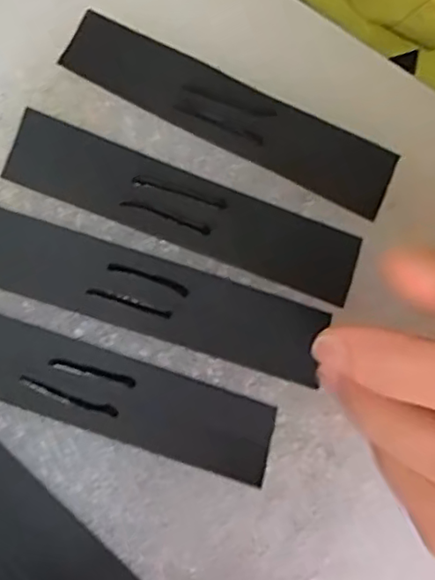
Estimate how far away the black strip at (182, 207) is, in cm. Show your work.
Edge pixels: (15, 142), (353, 275)
Real span ≈ 12.6 cm
Span in the image = sqrt((353 - 15)^2 + (275 - 142)^2) = 363 px
Focal length ≈ 610 px
Depth = focal length * real span / span in the image = 610 * 12.6 / 363 = 21.2 cm
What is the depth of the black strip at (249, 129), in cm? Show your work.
Edge pixels: (72, 37), (387, 190)
Real span ≈ 12.7 cm
Span in the image = sqrt((387 - 72)^2 + (190 - 37)^2) = 350 px
Depth = focal length * real span / span in the image = 610 * 12.7 / 350 = 22.1 cm
